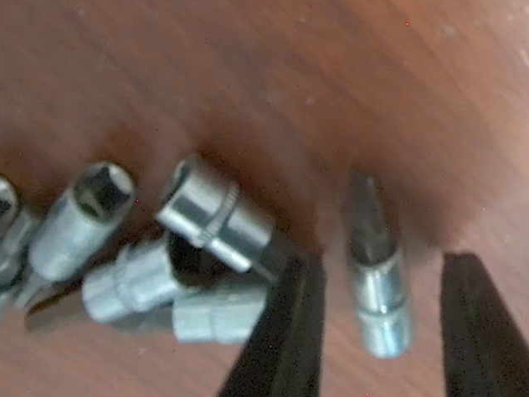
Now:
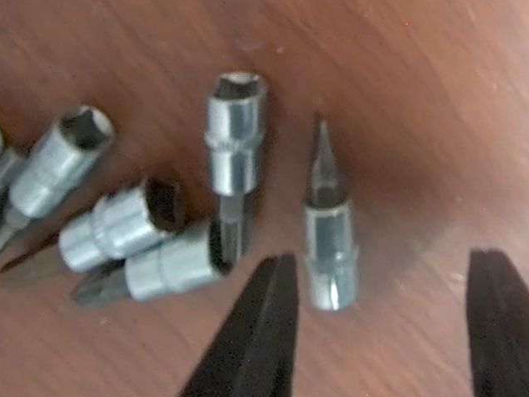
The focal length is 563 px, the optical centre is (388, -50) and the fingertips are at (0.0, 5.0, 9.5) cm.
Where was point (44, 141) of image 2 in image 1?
[59, 208]
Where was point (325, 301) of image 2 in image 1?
[380, 348]
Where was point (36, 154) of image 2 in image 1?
[52, 221]
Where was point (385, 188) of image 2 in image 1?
[430, 232]
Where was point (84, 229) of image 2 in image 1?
[107, 280]
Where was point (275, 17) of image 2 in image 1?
[303, 68]
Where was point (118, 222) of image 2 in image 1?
[141, 277]
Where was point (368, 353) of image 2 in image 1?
[411, 373]
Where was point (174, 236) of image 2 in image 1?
[202, 291]
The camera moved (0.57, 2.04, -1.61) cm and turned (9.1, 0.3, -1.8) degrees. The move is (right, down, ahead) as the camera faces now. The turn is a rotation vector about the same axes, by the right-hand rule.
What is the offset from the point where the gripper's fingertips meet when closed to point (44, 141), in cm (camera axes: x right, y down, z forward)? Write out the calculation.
Same point in image 1: (59, 208)
Lens distortion: small
Corrected for the turn = (59, 208) rotated by (-9.1, -0.3, 1.8) degrees = (14, 315)
Parallax in y = 315 − 141 = 174 px
Pixels from centre = 315 − (-50) = 365 px
Depth = (focal length × move down − pixels from centre × move ahead) / parallax = (563 × 2.04 − 365 × (-1.61)) / 174 = (1148.52 − (-587.65)) / 174 = 1736.17 / 174 = 10.0 cm
Right of the camera ≈ -6.1 cm
Down from the camera ≈ 3.2 cm
Offset = (right, down, depth) − fingertips = (-6.1, 3.2, 10.0) − (0.0, 5.0, 9.5) = (-6.1, -1.8, 0.5) cm
Between the fingers? no
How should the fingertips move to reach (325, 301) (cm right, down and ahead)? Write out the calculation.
Same point in image 1: (380, 348)
Lens distortion: small
Corrected for the turn = (380, 348) rotated by (-9.1, -0.3, 1.8) degrees = (360, 500)
Parallax in y = 500 − 301 = 199 px
Pixels from centre = 500 − (-50) = 550 px
Depth = (focal length × move down − pixels from centre × move ahead) / parallax = (563 × 2.04 − 550 × (-1.61)) / 199 = (1148.52 − (-885.5)) / 199 = 2034.02 / 199 = 10.2 cm
Right of the camera ≈ -1.2 cm
Down from the camera ≈ 5.9 cm
Offset = (right, down, depth) − fingertips = (-1.2, 5.9, 10.2) − (0.0, 5.0, 9.5) = (-1.2, 0.9, 0.7) cm
Between the fingers? maybe
